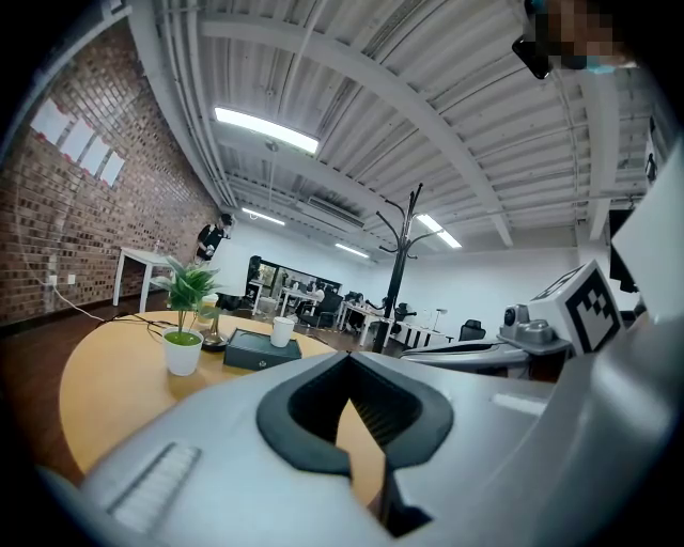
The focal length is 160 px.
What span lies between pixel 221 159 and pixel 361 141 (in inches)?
112.80

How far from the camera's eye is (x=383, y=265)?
5.135 meters

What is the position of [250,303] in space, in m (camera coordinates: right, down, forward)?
(-2.458, 0.815, 3.832)

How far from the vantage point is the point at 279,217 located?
4540 millimetres

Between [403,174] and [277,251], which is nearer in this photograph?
[403,174]

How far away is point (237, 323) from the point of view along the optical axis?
74.8cm

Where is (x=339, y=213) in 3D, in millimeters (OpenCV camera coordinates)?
(-135, -1271, 3356)

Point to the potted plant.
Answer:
(183, 340)

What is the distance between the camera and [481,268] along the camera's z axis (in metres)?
2.860

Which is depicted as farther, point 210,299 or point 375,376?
point 210,299

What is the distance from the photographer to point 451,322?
3.131 m

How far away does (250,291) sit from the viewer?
12.385 ft

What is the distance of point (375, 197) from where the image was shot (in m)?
2.722

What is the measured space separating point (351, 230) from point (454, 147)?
2919mm

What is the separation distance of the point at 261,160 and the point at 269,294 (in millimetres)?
3835

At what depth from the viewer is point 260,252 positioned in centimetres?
444.8

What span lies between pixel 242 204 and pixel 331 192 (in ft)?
9.675
